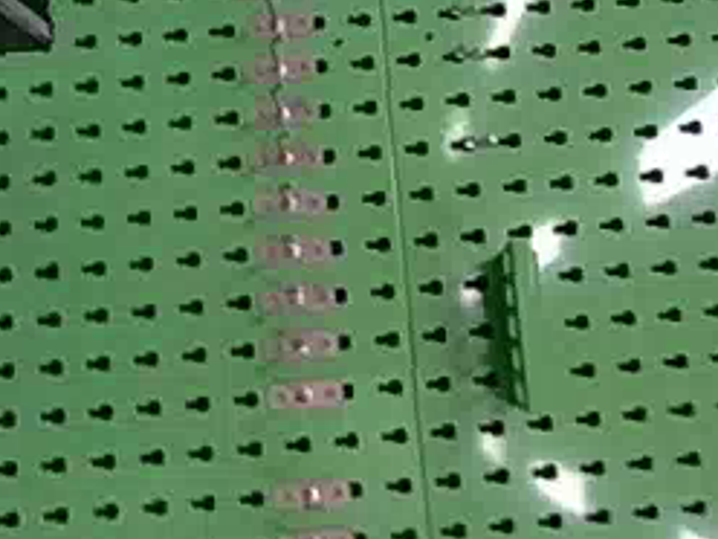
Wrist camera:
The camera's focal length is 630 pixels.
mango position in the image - Not in the image
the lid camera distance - Can't see any lid
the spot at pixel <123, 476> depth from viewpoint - 24.6 in
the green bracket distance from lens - 22.4 in
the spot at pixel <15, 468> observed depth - 25.3 in
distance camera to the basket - Not in this picture
